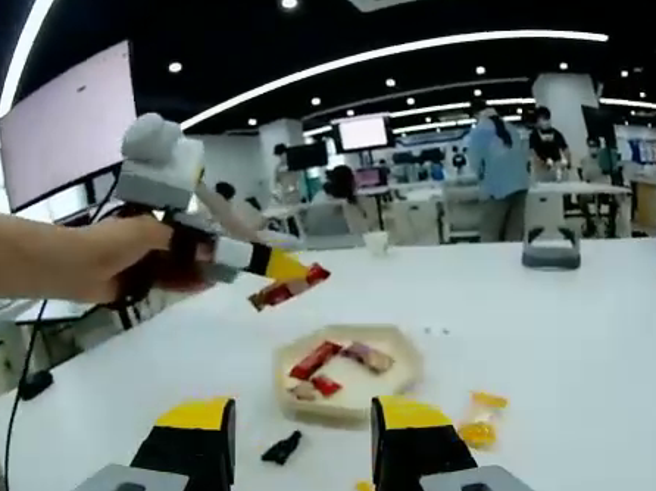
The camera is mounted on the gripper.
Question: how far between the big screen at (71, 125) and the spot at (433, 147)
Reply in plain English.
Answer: 18.2 ft or so.

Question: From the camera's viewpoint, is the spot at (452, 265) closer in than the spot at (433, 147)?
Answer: yes

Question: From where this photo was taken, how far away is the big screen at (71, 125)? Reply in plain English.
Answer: That's 2.0 ft.

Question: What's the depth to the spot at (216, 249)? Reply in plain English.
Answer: Roughly 0.7 ft.

